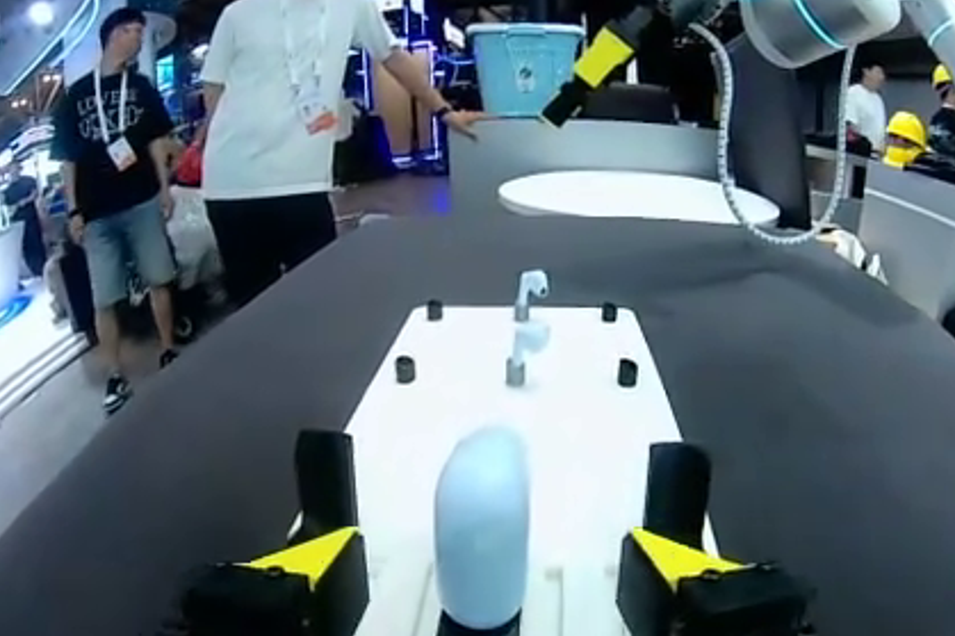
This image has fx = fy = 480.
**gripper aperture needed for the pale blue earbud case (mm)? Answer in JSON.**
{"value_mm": 21}

